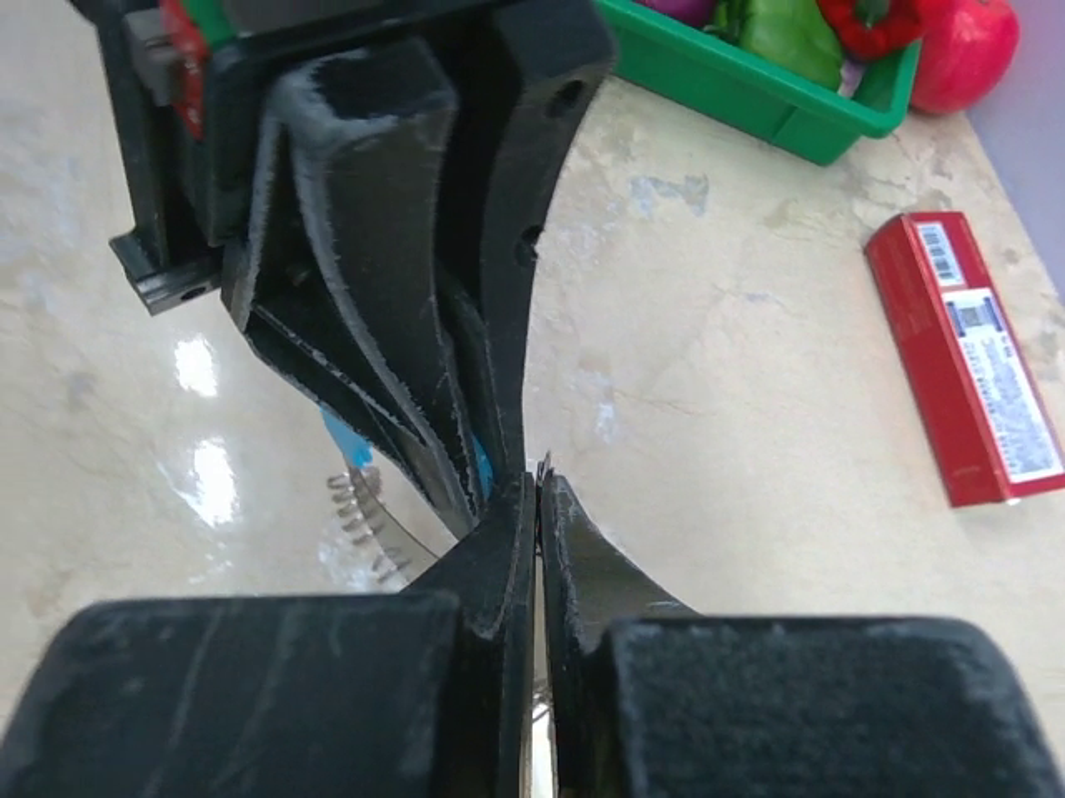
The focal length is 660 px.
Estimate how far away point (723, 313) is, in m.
0.418
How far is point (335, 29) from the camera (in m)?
0.079
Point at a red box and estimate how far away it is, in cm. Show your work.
Position in the image: (982, 408)
Edge pixels: (915, 214), (1013, 498)
Apparent span = √((1013 − 915)² + (498 − 214)²) = 300 px
True span ≈ 18.4 cm
Depth = focal length × true span / apparent span = 660 × 18.4 / 300 = 40.5 cm
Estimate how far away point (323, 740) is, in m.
0.030
